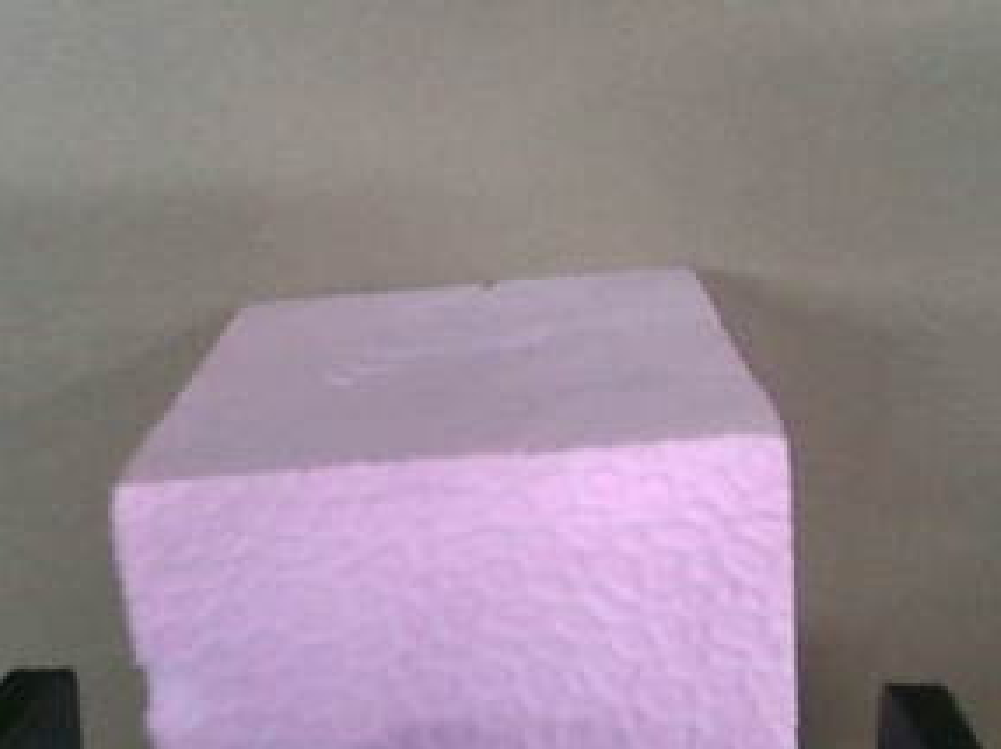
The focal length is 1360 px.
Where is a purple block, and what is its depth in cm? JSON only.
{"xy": [453, 540], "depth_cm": 11.5}
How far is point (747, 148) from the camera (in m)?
0.175
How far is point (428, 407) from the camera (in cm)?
12.8
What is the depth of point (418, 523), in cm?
11.5
